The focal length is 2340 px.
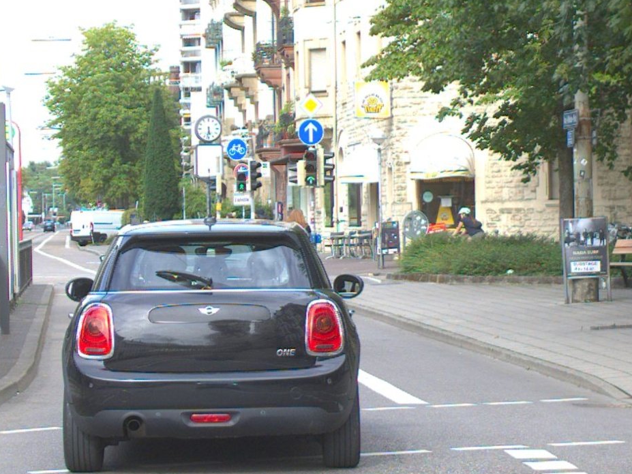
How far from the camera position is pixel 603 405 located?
19.4m

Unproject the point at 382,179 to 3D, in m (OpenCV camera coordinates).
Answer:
(2.04, -1.75, 71.91)

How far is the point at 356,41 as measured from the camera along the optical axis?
3146 inches

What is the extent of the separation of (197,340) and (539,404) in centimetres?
720

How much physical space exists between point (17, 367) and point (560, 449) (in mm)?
7824

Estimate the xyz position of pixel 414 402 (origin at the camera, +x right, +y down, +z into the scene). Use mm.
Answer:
(816, 1353, 19260)

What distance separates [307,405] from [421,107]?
54.0 m

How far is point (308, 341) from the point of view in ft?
41.1

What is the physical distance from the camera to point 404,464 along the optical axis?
1381 cm

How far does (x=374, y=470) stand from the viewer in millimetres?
12847

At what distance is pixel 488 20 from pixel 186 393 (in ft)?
99.9

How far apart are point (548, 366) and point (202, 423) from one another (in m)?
12.0

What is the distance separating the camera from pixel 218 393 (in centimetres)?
1240

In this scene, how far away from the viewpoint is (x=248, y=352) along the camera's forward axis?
12.4 m

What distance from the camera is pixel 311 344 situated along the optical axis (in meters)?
12.5

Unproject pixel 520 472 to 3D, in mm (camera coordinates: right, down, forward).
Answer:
(1150, 1318, 13171)

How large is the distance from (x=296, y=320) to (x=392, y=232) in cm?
5515

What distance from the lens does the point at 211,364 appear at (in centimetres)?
1253
